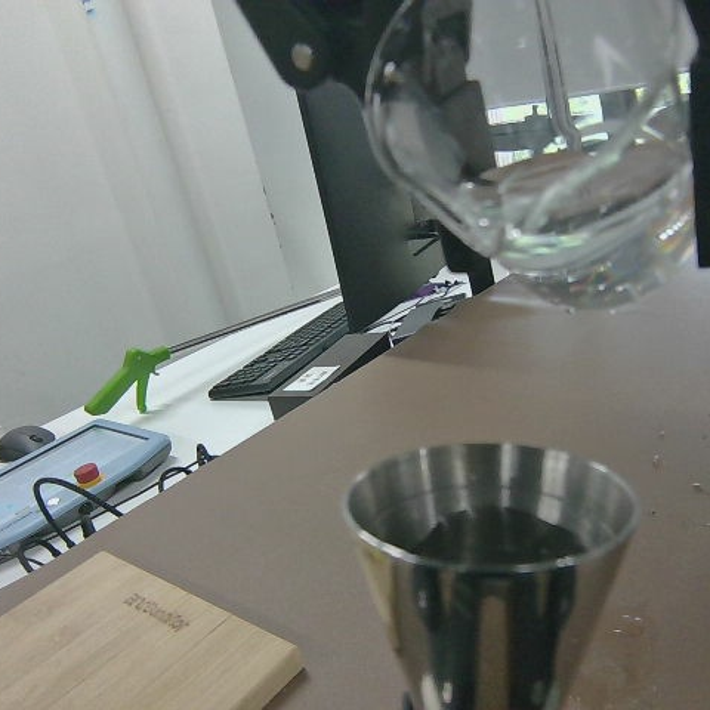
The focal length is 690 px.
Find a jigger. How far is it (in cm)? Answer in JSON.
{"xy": [491, 543], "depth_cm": 13.6}
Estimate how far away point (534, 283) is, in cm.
13.8
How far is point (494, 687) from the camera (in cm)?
11.2
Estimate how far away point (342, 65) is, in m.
0.14
